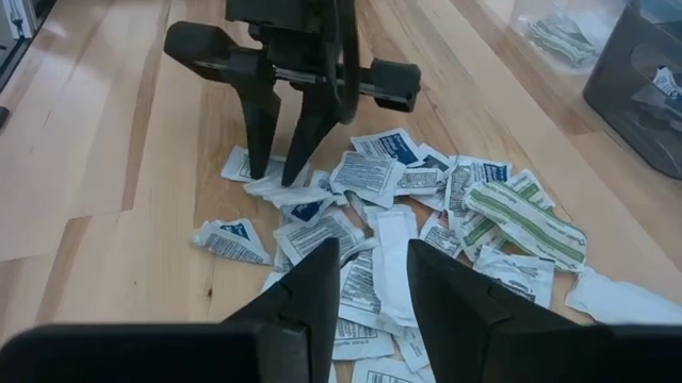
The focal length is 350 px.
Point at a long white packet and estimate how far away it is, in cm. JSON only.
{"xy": [524, 272], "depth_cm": 21.1}
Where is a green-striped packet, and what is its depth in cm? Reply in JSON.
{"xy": [544, 234], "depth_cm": 22.6}
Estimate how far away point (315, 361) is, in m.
0.065
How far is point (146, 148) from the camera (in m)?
0.283
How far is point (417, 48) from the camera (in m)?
0.373
